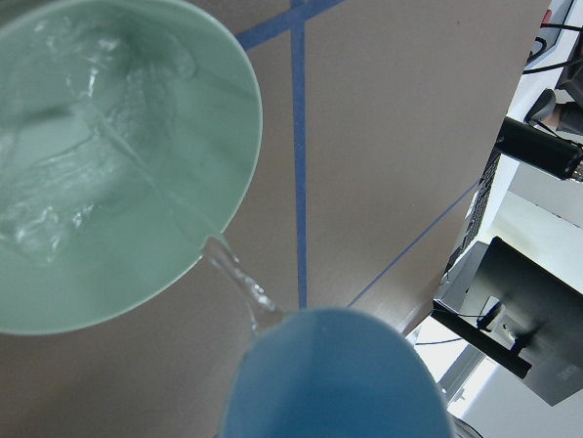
depth from camera for the spot at pixel (323, 36)
Round it. -> 25 centimetres
Which of the two, the spot at pixel (47, 291) or the spot at pixel (442, 264), is further from the camera? -> the spot at pixel (442, 264)
Camera-to-spot at pixel (349, 379) range? Round it. -> 17 centimetres
Who's closer to the camera, the spot at pixel (35, 35) or the spot at pixel (398, 310)? -> the spot at pixel (35, 35)
Is the spot at pixel (217, 94) less than 10 centimetres from the camera? Return a boolean. -> false
